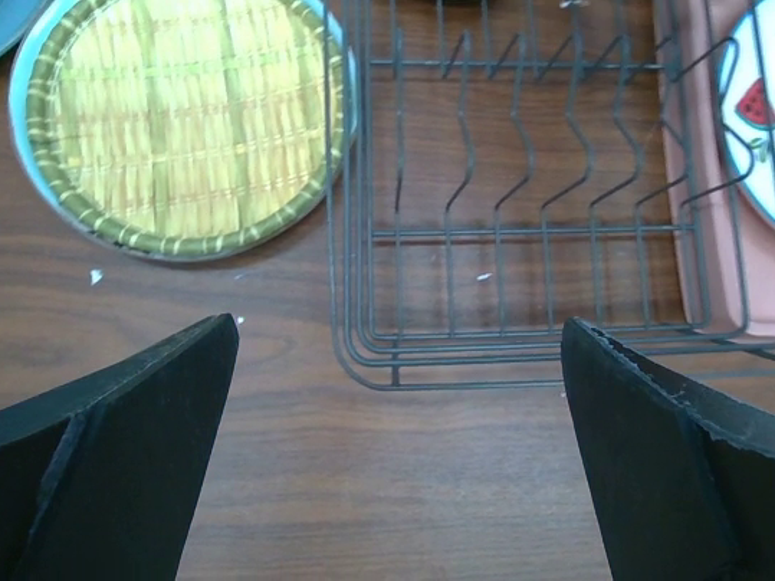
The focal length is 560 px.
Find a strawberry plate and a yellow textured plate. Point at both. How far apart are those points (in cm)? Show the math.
Strawberry plate: at (761, 76), depth: about 37.3 cm
Yellow textured plate: at (177, 91), depth: about 33.4 cm
Difference in the image plane: about 37.4 cm
Depth difference = 37.3 - 33.4 = 3.9 cm
Total distance = sqrt(difference in the image plane^2 + depth difference^2) = sqrt(37.4^2 + 3.9^2) = 37.6 cm
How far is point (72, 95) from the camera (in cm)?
31.8
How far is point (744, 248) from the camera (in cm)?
36.0
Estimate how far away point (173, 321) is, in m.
0.33
